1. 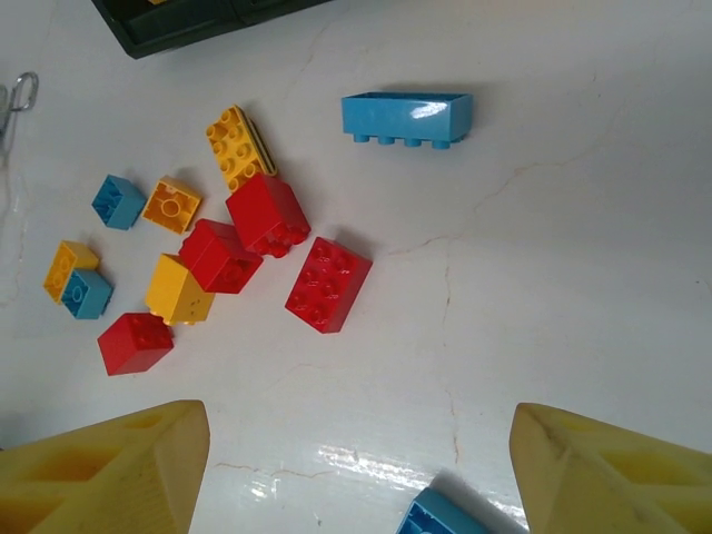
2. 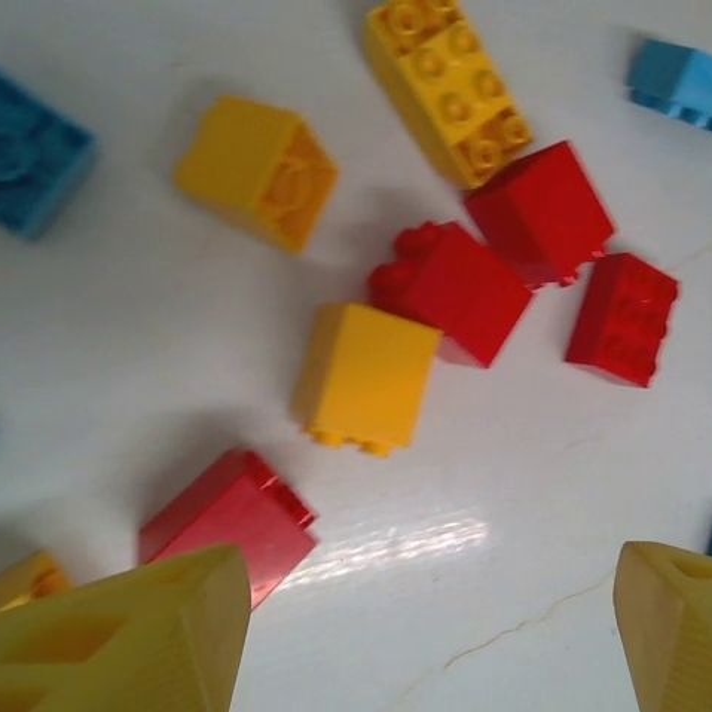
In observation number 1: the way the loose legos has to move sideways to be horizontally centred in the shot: right.
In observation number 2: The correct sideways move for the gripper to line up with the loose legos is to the right.
